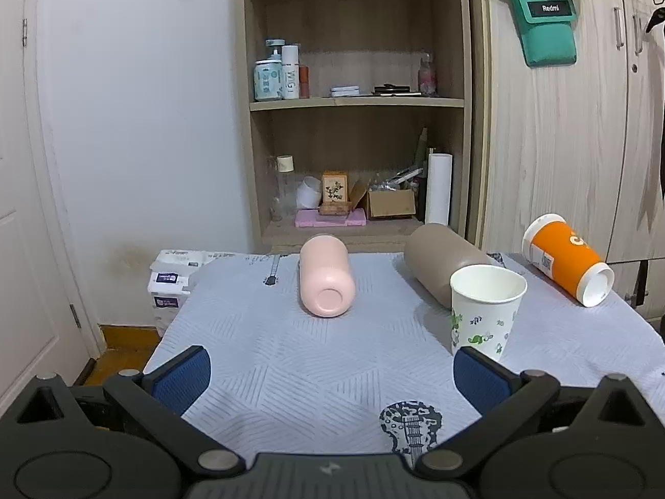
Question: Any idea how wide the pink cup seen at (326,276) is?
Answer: Around 5.8 cm.

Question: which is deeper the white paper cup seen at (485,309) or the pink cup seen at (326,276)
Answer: The pink cup.

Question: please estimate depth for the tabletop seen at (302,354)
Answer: Around 36.3 cm.

